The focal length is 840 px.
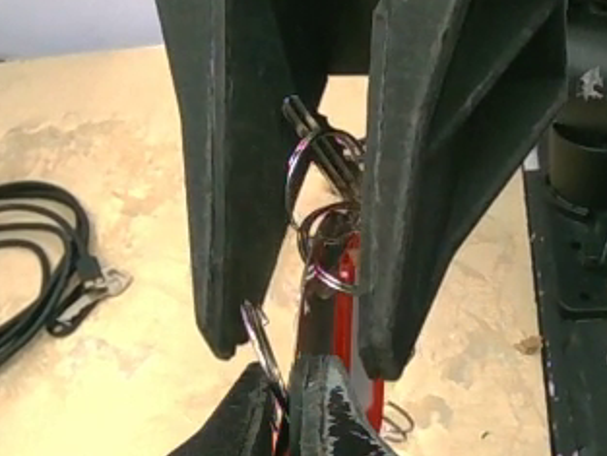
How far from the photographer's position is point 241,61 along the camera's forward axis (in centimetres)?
14.4

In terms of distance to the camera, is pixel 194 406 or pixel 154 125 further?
pixel 154 125

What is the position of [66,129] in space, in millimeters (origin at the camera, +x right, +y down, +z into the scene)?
(-198, -83, 709)

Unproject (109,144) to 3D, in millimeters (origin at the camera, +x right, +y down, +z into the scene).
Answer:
(-156, -67, 683)

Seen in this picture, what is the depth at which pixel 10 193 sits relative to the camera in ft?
2.135

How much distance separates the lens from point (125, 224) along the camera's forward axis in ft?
2.005

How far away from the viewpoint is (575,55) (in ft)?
1.396

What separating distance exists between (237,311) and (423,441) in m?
0.322

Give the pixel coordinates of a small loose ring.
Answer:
(392, 422)

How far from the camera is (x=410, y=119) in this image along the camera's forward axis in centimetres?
12.7

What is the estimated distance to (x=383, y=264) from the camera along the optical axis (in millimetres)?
130

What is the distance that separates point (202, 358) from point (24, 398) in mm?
112

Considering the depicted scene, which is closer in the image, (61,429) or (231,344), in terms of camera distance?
(231,344)

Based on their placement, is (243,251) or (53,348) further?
(53,348)

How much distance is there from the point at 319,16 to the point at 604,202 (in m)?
0.362

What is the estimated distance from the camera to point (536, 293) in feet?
1.632

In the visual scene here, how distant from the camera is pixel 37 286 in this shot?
0.581 m

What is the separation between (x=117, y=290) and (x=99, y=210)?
0.088m
